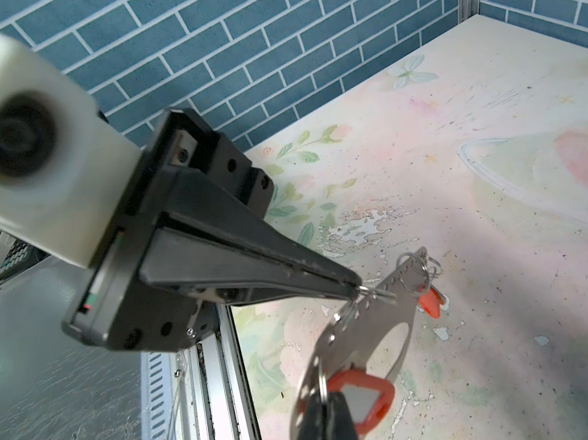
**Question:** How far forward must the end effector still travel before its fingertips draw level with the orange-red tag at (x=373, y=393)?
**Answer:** 2 cm

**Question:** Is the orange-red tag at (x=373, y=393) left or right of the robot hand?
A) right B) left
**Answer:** A

